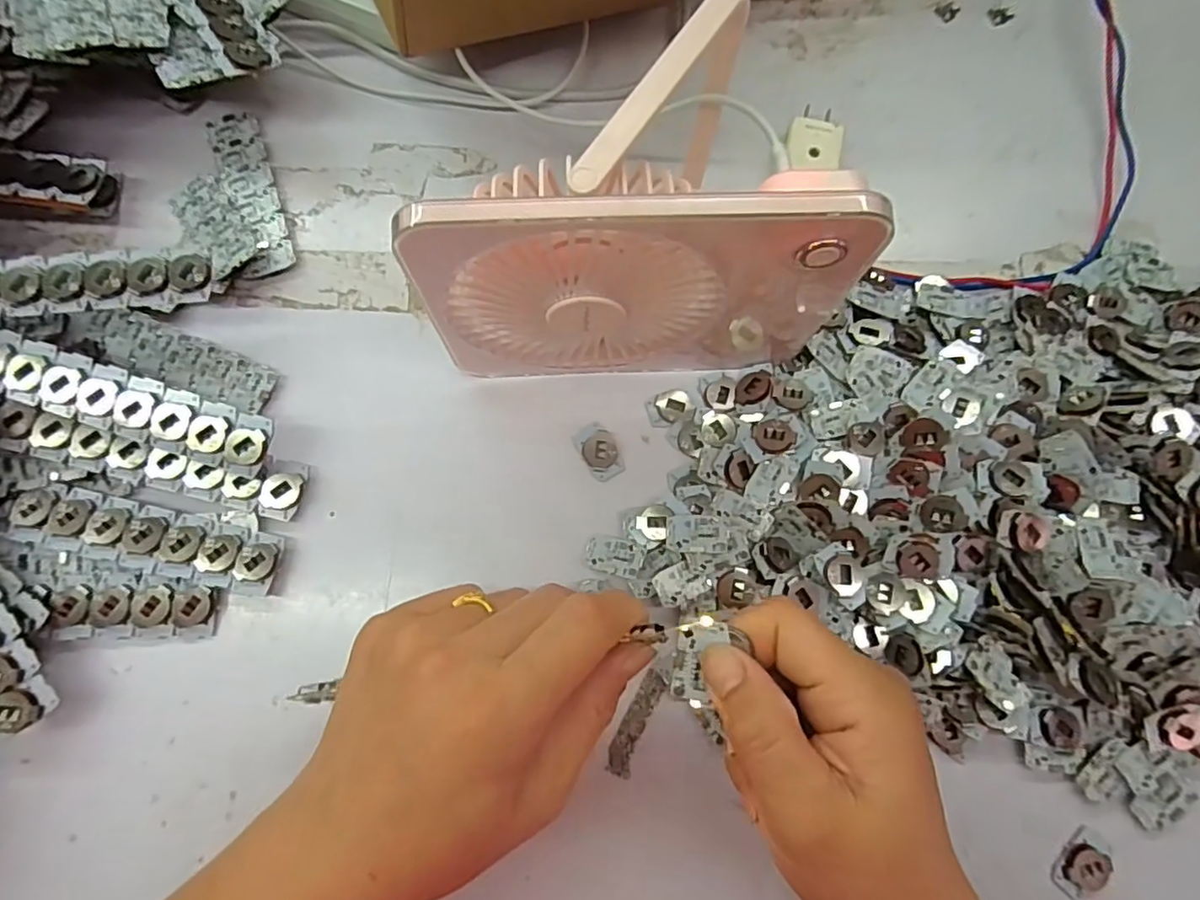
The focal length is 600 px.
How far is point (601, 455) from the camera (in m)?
0.312
